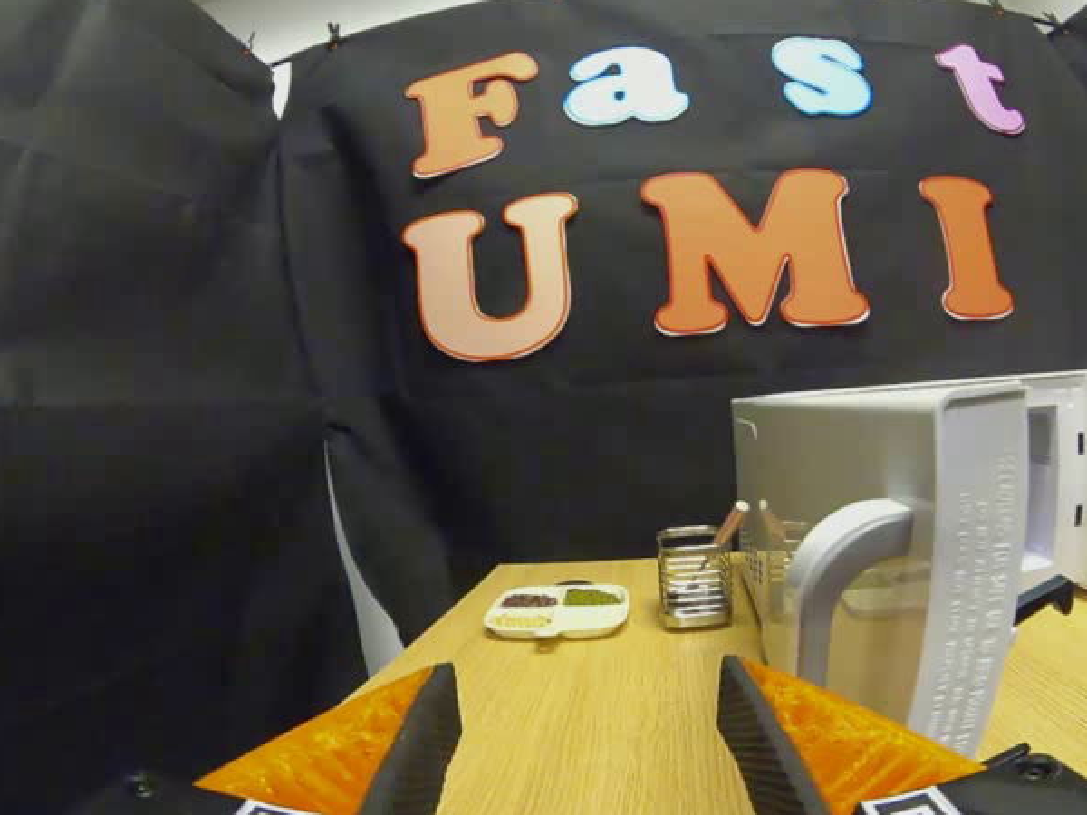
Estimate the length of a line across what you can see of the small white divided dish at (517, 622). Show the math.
Physical span ≈ 16.1 cm
Opposite edges: (484, 614), (627, 608)
Span in the image = √((627 − 484)² + (614 − 608)²) = 143 px
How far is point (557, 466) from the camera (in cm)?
98.4
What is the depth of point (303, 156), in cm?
101.1
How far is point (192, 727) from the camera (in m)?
0.553
